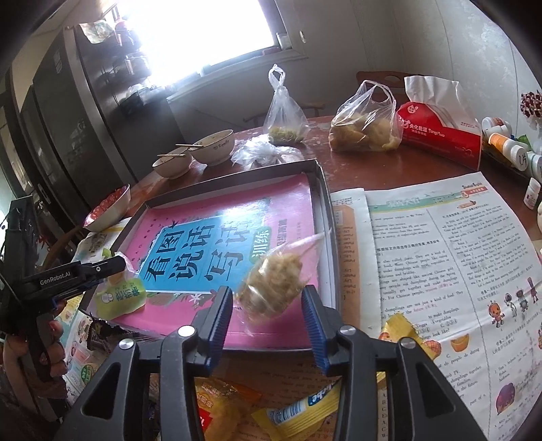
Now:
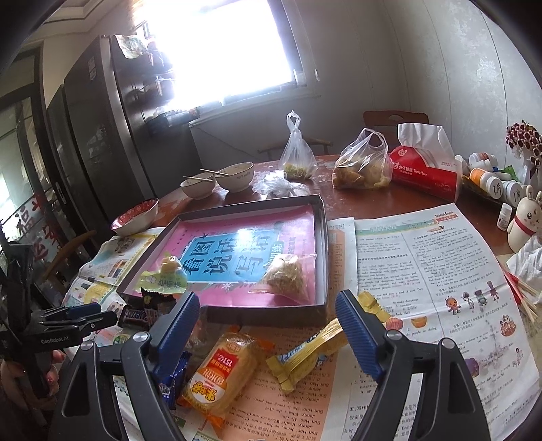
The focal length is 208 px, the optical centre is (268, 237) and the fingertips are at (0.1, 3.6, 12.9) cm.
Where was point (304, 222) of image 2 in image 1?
[298, 197]
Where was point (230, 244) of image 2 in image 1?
[202, 235]
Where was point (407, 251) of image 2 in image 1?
[437, 235]
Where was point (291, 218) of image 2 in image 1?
[280, 193]
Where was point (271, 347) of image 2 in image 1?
[257, 399]
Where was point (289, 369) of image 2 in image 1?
[285, 433]
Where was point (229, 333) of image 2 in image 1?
[198, 378]
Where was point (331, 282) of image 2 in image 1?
[342, 287]
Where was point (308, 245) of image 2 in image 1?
[304, 231]
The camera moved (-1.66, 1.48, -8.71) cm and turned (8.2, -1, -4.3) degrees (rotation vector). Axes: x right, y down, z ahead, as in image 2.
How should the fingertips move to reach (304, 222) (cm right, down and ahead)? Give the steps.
In image 1: (298, 197)
Lens distortion: small
Without the rotation = (298, 197) rotated by (-8.2, 1, 4.3) degrees = (303, 230)
Shift in y = 230 - 222 = 8 px, too small to triangulate
Depth by eye: about 33.3 cm
Right of the camera = (x - centre x) * depth / focal length = (304 - 268) * 33.3 / 208 = 5.8 cm
Down from the camera = (y - centre y) * depth / focal length = (222 - 237) * 33.3 / 208 = -2.4 cm
Offset = (right, down, depth) - fingertips = (5.8, -2.4, 33.3) - (0.1, 3.6, 12.9) = (5.7, -6.0, 20.4) cm
Between the fingers? no
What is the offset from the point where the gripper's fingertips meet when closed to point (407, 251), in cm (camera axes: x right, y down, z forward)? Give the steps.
In image 1: (437, 235)
Lens distortion: too large to triangulate
Depth by eye: about 24.7 cm
Right of the camera: about 19.5 cm
Down from the camera: about 2.0 cm
Offset = (right, down, depth) - fingertips = (19.5, 2.0, 24.7) - (0.1, 3.6, 12.9) = (19.4, -1.6, 11.8) cm
Between the fingers? no
